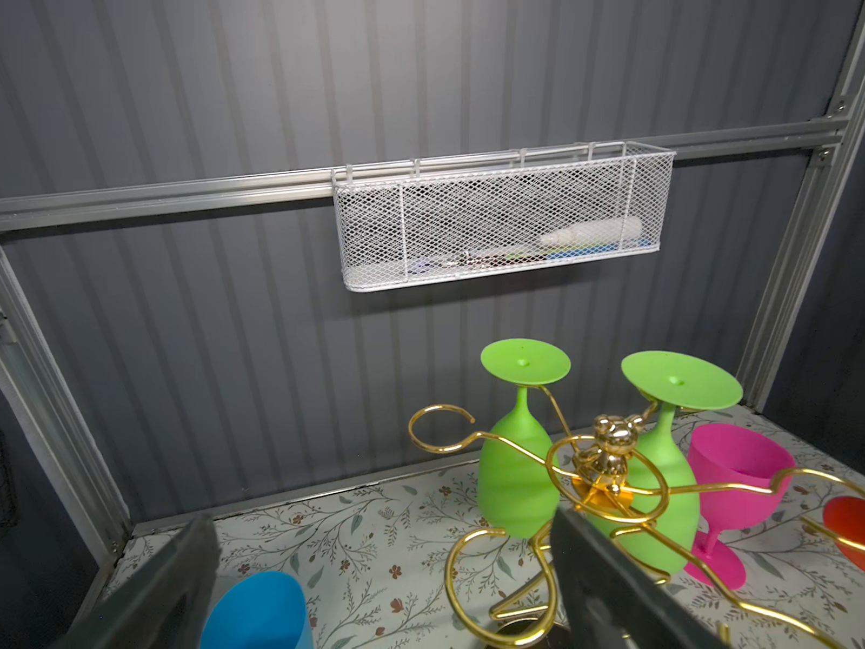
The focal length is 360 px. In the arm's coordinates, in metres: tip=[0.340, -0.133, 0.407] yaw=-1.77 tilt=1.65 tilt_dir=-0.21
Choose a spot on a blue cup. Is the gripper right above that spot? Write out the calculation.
Blue cup: at (260, 618)
Going straight down, the gripper lands: below the image
Gap right in the image: about -0.137 m
Gap up in the image: about 0.151 m
Image right, in the arm's axes = (cos(yaw), sin(yaw)) = (cos(-1.77), sin(-1.77)) = (-0.198, -0.980)
Image up, in the arm's axes = (-sin(yaw), cos(yaw)) = (0.980, -0.198)
Move = gap right * image right + gap up * image up = -0.137 * (-0.198, -0.980) + 0.151 * (0.980, -0.198) = (0.175, 0.104) m
Goal = tip + move = (0.340, -0.133) + (0.175, 0.104) = (0.515, -0.029) m
Distance to move = sqrt(0.175^2 + 0.104^2) = 0.204 m
Lined up (within 0.02 m)? 0.204 >= 0.02, so no
